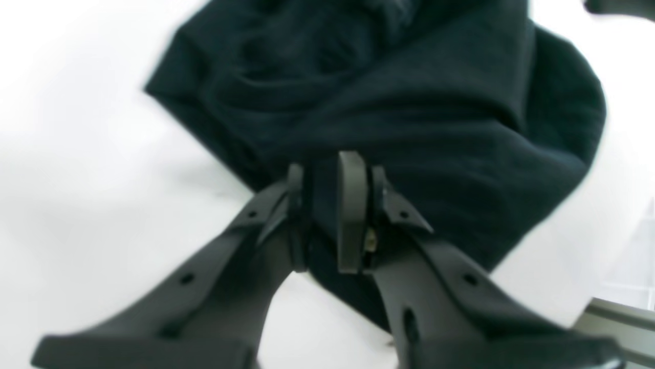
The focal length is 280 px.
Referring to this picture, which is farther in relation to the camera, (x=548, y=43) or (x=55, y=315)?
(x=548, y=43)

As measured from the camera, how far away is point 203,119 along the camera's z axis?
16.2 centimetres

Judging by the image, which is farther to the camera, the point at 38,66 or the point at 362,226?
the point at 38,66

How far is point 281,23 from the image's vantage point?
6.90 inches

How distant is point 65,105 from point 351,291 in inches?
7.68

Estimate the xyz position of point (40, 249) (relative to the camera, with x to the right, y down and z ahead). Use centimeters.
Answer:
(-15.5, 3.3, 14.5)

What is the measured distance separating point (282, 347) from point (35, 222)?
0.497 ft

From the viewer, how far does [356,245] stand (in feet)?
0.311

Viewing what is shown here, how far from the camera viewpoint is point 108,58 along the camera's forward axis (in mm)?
155

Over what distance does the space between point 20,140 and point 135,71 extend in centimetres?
7.0

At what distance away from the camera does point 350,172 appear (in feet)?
0.309

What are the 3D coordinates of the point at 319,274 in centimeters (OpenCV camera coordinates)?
(-0.8, 5.4, 17.3)

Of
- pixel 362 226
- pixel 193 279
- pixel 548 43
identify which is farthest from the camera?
pixel 548 43

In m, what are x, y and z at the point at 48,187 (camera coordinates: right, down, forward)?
(-0.153, 0.000, 0.147)

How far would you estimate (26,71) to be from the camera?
0.484 feet

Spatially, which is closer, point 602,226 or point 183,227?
point 183,227

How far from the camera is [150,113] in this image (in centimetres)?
15.8

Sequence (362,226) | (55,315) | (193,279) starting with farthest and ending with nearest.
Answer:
1. (55,315)
2. (362,226)
3. (193,279)

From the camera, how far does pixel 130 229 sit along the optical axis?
153 millimetres

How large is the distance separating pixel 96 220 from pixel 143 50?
0.098m

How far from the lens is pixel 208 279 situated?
6.0cm

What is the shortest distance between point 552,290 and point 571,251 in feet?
0.128
